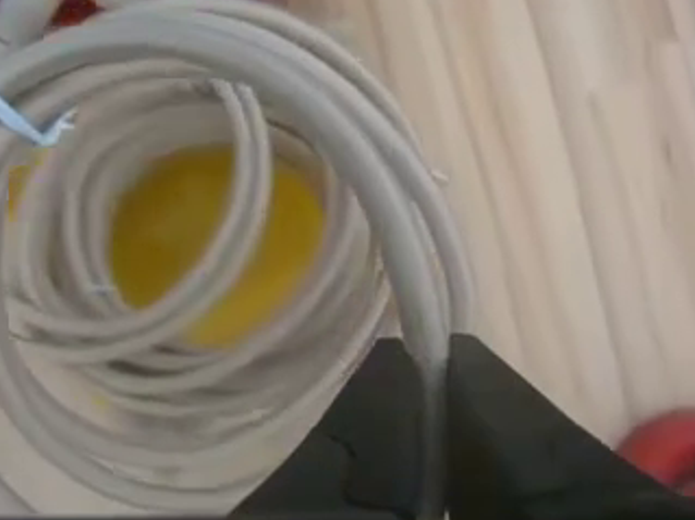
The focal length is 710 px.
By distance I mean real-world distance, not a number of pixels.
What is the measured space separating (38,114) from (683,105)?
1.320 ft

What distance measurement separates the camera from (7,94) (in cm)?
12.3

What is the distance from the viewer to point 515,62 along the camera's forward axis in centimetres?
39.9

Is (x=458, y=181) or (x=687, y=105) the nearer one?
(x=458, y=181)

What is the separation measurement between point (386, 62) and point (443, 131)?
49 mm

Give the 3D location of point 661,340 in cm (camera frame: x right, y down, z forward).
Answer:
(18.8, 4.8, 42.1)

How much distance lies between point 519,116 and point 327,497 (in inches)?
14.45

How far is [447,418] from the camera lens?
0.278 feet

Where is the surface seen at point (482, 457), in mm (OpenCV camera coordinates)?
(14, 20, 72)

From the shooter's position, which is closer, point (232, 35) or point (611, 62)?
point (232, 35)

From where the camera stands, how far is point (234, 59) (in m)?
0.114

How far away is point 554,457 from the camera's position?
68mm

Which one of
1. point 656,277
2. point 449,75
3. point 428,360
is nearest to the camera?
point 428,360

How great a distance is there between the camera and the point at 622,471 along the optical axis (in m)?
0.067

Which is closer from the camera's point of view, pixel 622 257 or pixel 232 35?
pixel 232 35

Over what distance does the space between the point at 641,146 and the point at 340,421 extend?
0.394 m

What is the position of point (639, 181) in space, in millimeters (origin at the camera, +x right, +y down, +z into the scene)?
(174, -47, 418)

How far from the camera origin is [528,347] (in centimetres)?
40.0

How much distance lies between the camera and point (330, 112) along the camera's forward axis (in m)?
0.112

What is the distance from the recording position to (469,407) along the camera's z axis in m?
0.080

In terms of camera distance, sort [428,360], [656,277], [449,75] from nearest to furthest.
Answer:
[428,360] → [449,75] → [656,277]

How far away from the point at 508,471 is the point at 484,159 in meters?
0.342

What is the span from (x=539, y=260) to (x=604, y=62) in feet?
0.408
